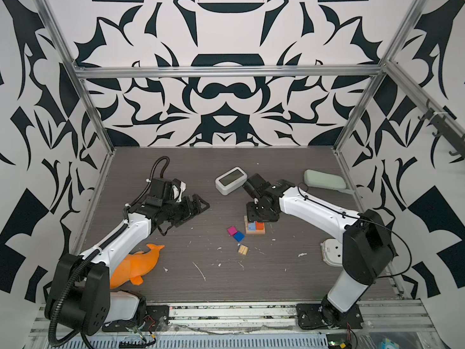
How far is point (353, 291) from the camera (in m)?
0.563
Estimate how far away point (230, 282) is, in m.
0.826
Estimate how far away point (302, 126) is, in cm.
118.7
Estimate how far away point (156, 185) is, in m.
0.681
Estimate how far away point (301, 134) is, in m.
1.225
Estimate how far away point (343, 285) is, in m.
0.586
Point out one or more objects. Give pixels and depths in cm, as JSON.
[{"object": "small natural wood cube", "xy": [242, 249], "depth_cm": 88.3}, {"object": "blue cube block", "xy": [238, 236], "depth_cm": 93.1}, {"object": "pale green case", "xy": [318, 178], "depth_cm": 108.3}, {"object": "magenta cube block", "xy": [232, 231], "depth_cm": 93.9}, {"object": "orange toy whale", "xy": [131, 268], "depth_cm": 79.6}, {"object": "white digital clock", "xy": [232, 179], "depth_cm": 104.7}]
